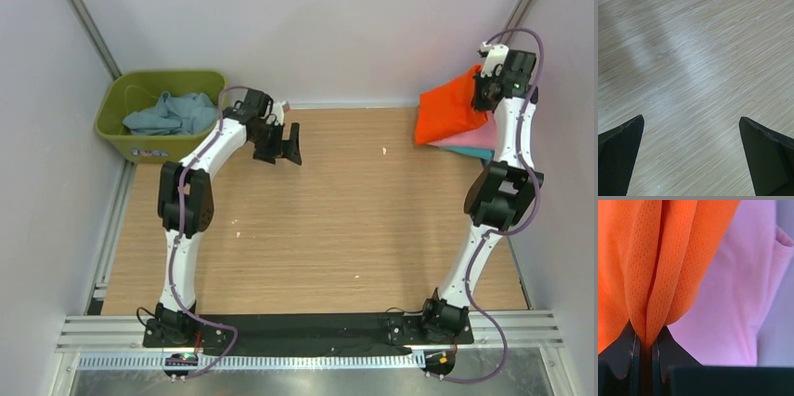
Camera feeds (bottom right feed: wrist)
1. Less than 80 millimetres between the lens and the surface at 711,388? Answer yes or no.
yes
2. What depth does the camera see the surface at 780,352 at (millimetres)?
251 millimetres.
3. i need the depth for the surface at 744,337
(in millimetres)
About 274 millimetres.
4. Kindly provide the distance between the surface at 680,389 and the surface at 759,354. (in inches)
They're about 10.0 inches apart.
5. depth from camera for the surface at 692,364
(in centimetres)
8.3 centimetres, roughly.
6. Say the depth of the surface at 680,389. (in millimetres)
40 millimetres or so.
